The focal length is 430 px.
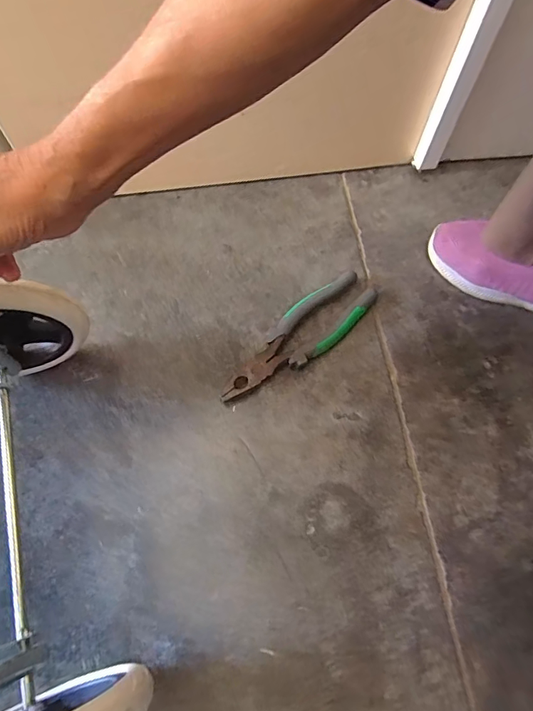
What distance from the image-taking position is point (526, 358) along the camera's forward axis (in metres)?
0.471

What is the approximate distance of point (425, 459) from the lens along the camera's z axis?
16.76 inches

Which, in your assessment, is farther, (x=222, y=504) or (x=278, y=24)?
(x=222, y=504)

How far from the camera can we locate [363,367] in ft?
1.527

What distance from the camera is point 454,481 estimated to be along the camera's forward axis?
417mm

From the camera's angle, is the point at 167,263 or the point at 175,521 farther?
the point at 167,263

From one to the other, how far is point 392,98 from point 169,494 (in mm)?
499

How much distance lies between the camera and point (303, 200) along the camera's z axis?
0.556 meters

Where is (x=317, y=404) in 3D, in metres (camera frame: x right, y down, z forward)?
(0.053, 0.051, 0.446)

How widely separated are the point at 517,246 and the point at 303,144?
11.24 inches

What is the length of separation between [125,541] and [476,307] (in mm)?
447

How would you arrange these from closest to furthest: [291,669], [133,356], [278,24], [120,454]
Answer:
[278,24] < [291,669] < [120,454] < [133,356]

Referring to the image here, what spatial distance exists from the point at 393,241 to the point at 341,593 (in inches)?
15.62

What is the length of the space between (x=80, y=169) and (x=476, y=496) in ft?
1.402

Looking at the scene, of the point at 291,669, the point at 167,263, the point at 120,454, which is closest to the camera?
the point at 291,669

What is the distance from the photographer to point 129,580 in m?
0.376

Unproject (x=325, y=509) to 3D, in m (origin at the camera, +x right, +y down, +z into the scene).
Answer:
(0.056, 0.147, 0.406)

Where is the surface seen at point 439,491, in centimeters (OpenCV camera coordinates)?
(16.8, 13.2, 41.3)

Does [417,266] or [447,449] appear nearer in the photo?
[447,449]

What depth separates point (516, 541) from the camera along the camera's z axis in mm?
398

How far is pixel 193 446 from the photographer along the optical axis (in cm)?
42.7

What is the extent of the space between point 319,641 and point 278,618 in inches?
1.52

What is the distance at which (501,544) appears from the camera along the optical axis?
15.58 inches
